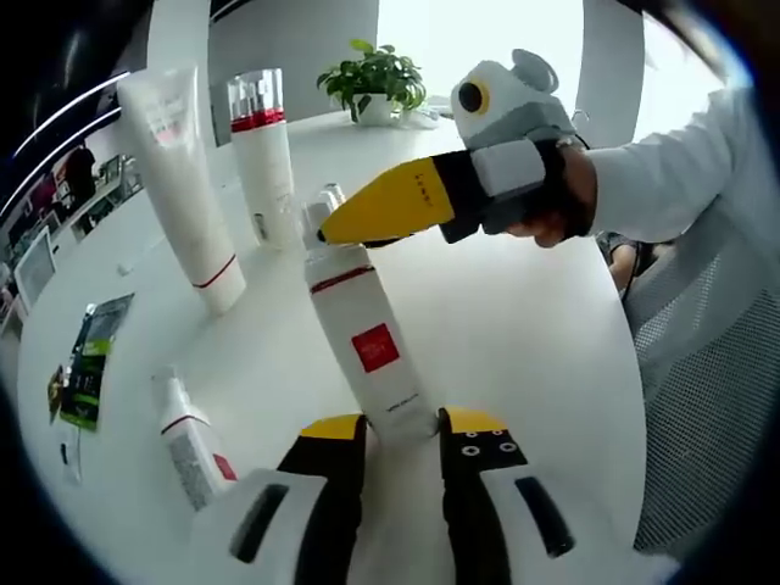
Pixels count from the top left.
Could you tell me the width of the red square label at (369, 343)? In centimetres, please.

around 1.5 cm

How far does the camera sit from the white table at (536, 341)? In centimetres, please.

around 16.3 cm

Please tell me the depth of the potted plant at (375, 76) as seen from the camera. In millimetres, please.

around 625 mm

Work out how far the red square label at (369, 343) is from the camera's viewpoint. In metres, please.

around 0.097 m

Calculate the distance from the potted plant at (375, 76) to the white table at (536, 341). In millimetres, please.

around 896 mm

